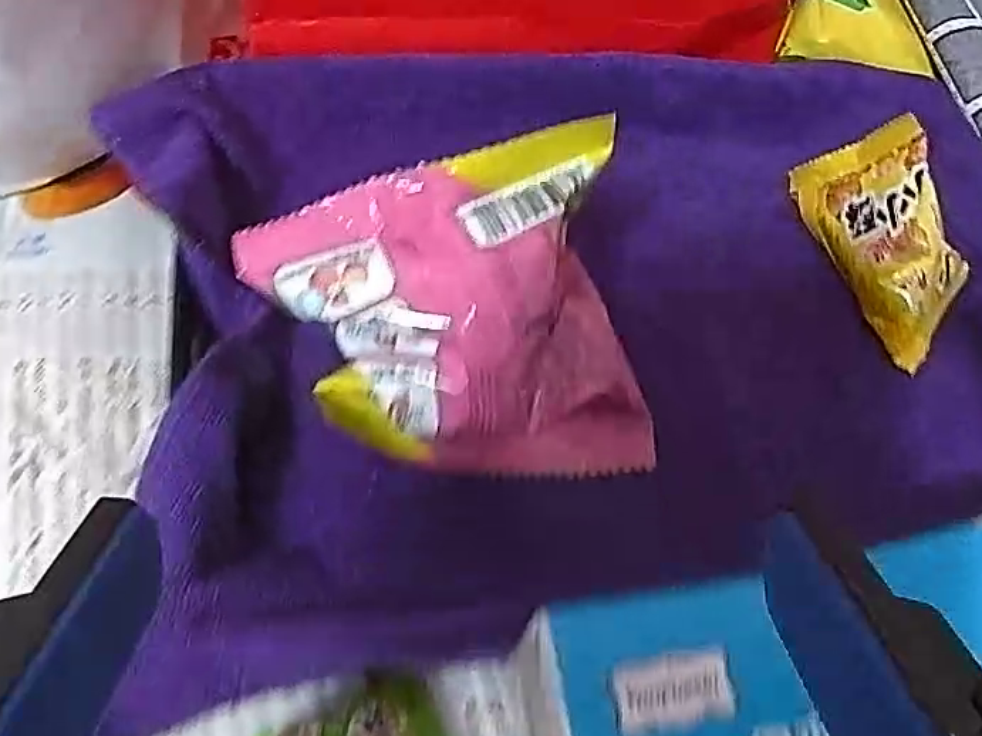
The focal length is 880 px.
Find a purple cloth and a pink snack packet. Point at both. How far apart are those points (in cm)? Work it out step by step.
Purple cloth: at (307, 556), depth ≈ 23.0 cm
Pink snack packet: at (481, 351), depth ≈ 21.7 cm
Offset across the image ≈ 7.5 cm
Depth offset = 23.0 - 21.7 = 1.3 cm
Straight-line distance = sqrt(offset across the image^2 + depth offset^2) = sqrt(7.5^2 + 1.3^2) = 7.6 cm
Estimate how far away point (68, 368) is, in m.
0.26
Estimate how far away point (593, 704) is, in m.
0.17
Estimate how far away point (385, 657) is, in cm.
19.1
